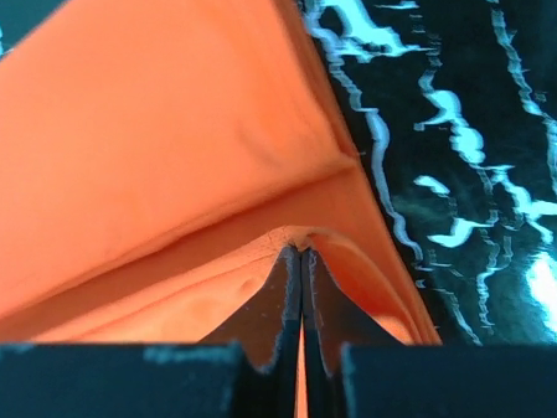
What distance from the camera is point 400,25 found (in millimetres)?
160

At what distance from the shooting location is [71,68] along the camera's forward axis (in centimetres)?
20.5

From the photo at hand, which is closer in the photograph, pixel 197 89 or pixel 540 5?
pixel 540 5

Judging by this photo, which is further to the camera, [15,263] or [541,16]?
[15,263]

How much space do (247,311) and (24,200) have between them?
0.19 metres

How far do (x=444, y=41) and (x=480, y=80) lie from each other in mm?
17

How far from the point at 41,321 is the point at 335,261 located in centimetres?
18.0

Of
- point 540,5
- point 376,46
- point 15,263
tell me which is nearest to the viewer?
point 540,5

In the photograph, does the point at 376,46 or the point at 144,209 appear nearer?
the point at 376,46

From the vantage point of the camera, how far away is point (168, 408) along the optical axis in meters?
0.03

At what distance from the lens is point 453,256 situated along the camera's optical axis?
18.1 cm

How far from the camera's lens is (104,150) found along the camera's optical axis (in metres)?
0.21

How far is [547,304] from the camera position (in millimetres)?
173

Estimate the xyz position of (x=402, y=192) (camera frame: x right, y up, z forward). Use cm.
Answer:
(4.7, 0.6, 18.0)

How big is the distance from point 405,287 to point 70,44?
168mm

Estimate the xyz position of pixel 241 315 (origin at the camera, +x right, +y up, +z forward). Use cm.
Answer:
(-0.7, -2.0, 9.4)

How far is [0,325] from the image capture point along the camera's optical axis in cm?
28.6

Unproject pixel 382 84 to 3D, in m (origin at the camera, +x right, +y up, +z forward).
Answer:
(0.037, 0.044, 0.170)

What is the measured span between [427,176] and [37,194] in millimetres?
178

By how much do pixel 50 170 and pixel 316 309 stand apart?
0.18 m

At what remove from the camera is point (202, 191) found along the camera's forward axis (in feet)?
0.66

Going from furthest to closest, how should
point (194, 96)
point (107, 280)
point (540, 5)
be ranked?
point (107, 280), point (194, 96), point (540, 5)

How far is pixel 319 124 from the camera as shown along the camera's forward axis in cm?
17.1
